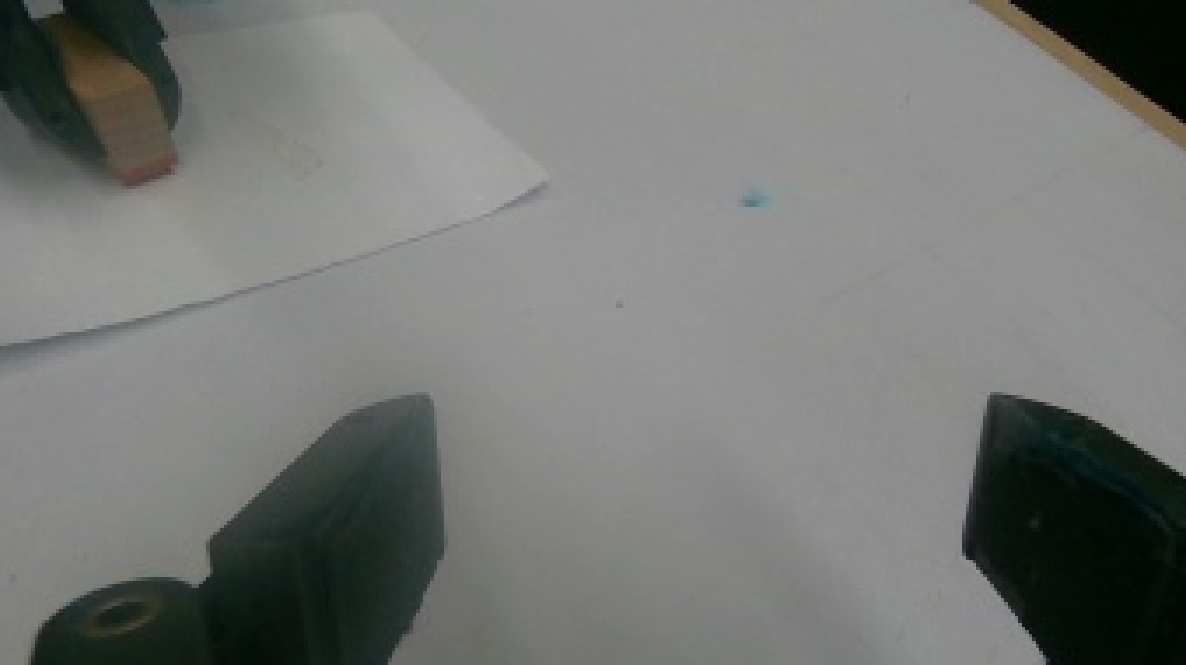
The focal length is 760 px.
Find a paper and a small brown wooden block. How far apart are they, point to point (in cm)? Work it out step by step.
Paper: pixel (341, 152), depth ~ 21.3 cm
Small brown wooden block: pixel (113, 92), depth ~ 16.9 cm
Difference across the image ~ 3.4 cm
Depth difference = 21.3 - 16.9 = 4.4 cm
Total distance = sqrt(difference across the image**2 + depth difference**2) = sqrt(3.4**2 + 4.4**2) = 5.6 cm
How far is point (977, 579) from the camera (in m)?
0.188
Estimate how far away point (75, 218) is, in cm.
17.6
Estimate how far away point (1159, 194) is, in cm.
34.2
